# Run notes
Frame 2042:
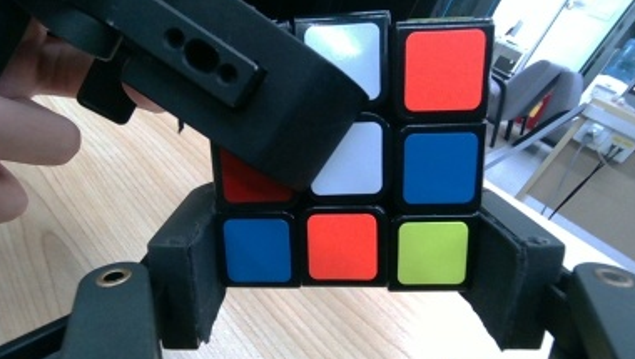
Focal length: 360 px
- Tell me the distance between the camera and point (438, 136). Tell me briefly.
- Point (438, 136) lies at roughly 72 millimetres from the camera.
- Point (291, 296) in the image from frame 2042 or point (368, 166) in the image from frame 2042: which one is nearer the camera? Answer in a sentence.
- Of point (291, 296) in the image from frame 2042 and point (368, 166) in the image from frame 2042, the one in front from the camera's view is point (368, 166) in the image from frame 2042.
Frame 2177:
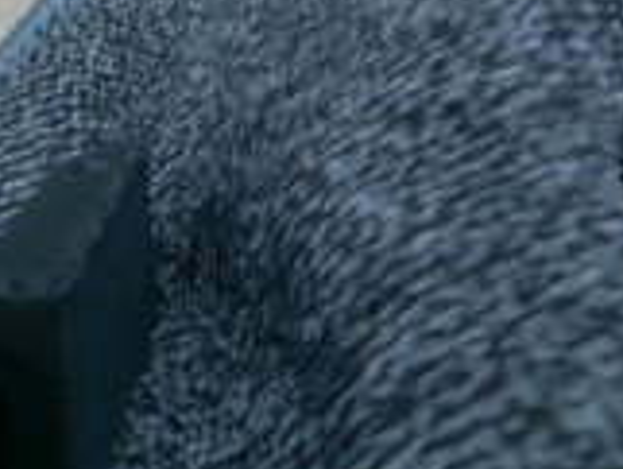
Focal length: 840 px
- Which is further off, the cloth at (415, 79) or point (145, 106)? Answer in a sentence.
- Between the cloth at (415, 79) and point (145, 106), the one lying at greater depth is point (145, 106).
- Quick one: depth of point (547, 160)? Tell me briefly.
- Measured from the camera, point (547, 160) is 83 millimetres away.
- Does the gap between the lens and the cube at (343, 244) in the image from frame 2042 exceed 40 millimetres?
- Yes
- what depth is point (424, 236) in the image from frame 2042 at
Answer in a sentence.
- From the look of it, point (424, 236) in the image from frame 2042 is 76 millimetres from the camera.
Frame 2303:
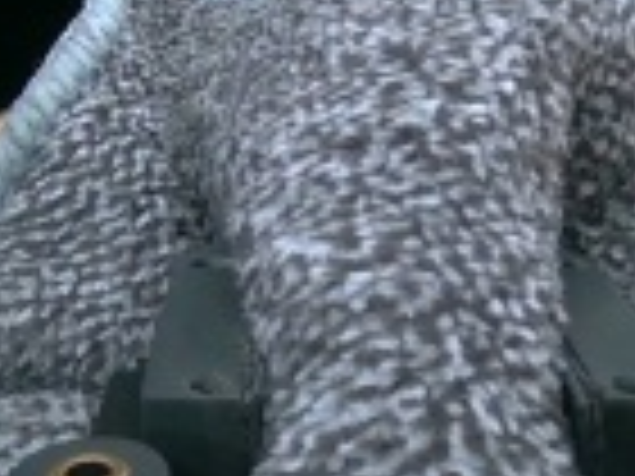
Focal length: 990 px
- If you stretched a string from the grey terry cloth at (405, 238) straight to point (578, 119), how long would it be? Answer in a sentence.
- The distance of the grey terry cloth at (405, 238) from point (578, 119) is about 29 millimetres.
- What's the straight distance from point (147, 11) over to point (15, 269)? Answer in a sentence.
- Measured in 3D, the distance from point (147, 11) to point (15, 269) is 41 millimetres.
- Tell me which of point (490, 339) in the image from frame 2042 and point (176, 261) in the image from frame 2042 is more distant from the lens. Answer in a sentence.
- Of the pair point (490, 339) in the image from frame 2042 and point (176, 261) in the image from frame 2042, the one farther out is point (490, 339) in the image from frame 2042.
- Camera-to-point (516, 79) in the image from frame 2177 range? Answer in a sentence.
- From the lens, point (516, 79) in the image from frame 2177 is about 88 millimetres away.
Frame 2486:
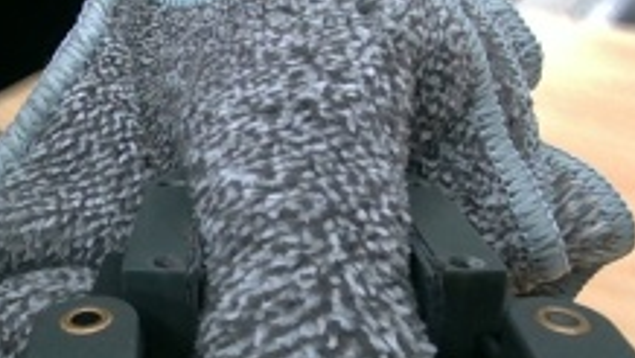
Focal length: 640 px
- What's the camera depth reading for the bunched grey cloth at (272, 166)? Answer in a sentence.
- The bunched grey cloth at (272, 166) lies at roughly 81 millimetres from the camera.
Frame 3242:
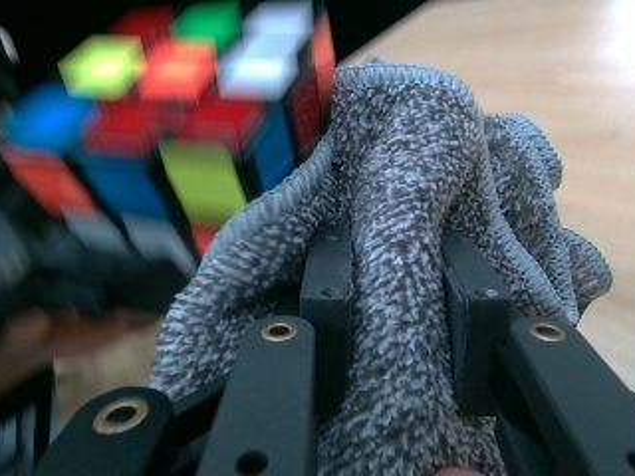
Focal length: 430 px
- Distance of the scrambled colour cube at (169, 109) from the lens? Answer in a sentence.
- The depth at the scrambled colour cube at (169, 109) is 98 millimetres.
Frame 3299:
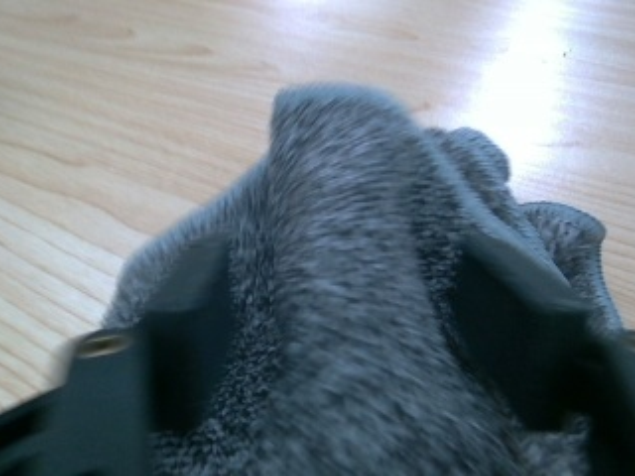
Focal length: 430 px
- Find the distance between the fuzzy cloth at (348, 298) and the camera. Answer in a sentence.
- The estimated depth of the fuzzy cloth at (348, 298) from the camera is 97 millimetres.
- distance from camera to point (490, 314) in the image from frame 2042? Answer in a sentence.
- The range from the camera to point (490, 314) in the image from frame 2042 is 75 millimetres.
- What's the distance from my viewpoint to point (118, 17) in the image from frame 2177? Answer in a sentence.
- The distance between the lens and point (118, 17) in the image from frame 2177 is 121 millimetres.
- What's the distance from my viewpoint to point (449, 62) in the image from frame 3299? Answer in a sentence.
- The range from the camera to point (449, 62) in the image from frame 3299 is 223 millimetres.
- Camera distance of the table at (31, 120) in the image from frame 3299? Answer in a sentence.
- The distance from the camera to the table at (31, 120) in the image from frame 3299 comes out to 193 millimetres.
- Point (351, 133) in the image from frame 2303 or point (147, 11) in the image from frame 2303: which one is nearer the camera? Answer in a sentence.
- Measured from the camera, the closer of point (351, 133) in the image from frame 2303 and point (147, 11) in the image from frame 2303 is point (351, 133) in the image from frame 2303.
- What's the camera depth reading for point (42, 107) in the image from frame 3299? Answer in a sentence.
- In camera coordinates, point (42, 107) in the image from frame 3299 has a depth of 199 millimetres.
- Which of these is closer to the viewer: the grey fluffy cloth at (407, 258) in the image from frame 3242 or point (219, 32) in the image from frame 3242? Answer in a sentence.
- Looking at the grey fluffy cloth at (407, 258) in the image from frame 3242 and point (219, 32) in the image from frame 3242, what sits nearer the lens is the grey fluffy cloth at (407, 258) in the image from frame 3242.
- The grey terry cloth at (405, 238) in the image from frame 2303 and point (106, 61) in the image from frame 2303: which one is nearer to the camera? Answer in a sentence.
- Of the grey terry cloth at (405, 238) in the image from frame 2303 and point (106, 61) in the image from frame 2303, nearest the camera position is the grey terry cloth at (405, 238) in the image from frame 2303.
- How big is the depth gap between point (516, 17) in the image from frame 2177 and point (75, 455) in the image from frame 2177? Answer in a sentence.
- The distance from the camera to point (516, 17) in the image from frame 2177 exceeds that to point (75, 455) in the image from frame 2177 by 21 millimetres.
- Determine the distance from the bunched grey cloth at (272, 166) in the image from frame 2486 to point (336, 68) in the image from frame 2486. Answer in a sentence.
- Measured point to point, the bunched grey cloth at (272, 166) in the image from frame 2486 and point (336, 68) in the image from frame 2486 are 19 millimetres apart.
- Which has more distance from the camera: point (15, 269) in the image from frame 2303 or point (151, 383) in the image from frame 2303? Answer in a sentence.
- Of the two, point (151, 383) in the image from frame 2303 and point (15, 269) in the image from frame 2303, the farther is point (15, 269) in the image from frame 2303.
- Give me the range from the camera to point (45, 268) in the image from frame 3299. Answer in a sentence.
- From the look of it, point (45, 268) in the image from frame 3299 is 145 millimetres from the camera.
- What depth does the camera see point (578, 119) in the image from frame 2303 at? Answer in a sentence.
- Point (578, 119) in the image from frame 2303 has a depth from the camera of 98 millimetres.
